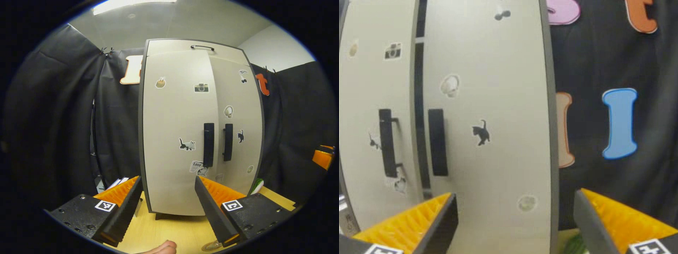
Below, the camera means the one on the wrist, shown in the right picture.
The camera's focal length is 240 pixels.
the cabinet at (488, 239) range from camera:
476 mm.
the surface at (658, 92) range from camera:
831 mm.
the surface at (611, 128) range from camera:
849 mm.
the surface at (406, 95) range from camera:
407 mm.
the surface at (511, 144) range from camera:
457 mm.
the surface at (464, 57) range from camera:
444 mm.
